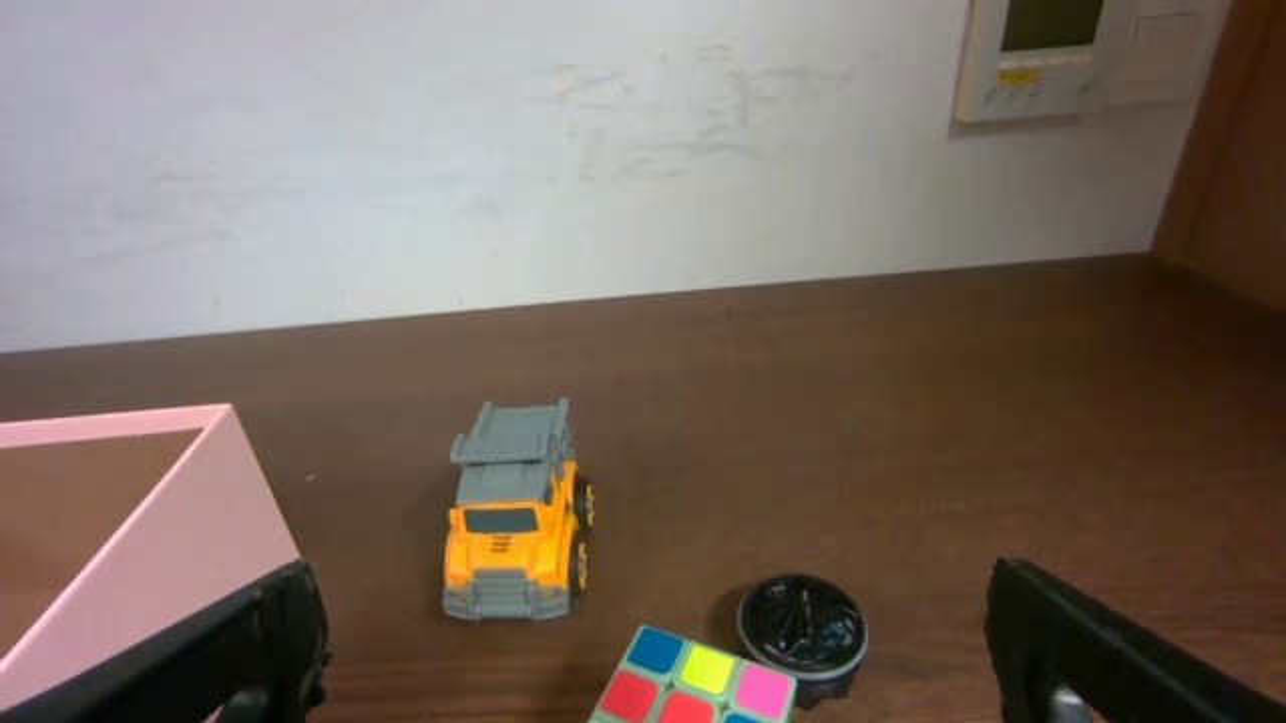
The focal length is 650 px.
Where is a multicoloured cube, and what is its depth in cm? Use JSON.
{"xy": [680, 683], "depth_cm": 21.0}
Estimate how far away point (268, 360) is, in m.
0.558
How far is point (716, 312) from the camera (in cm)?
58.9
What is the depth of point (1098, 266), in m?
0.631
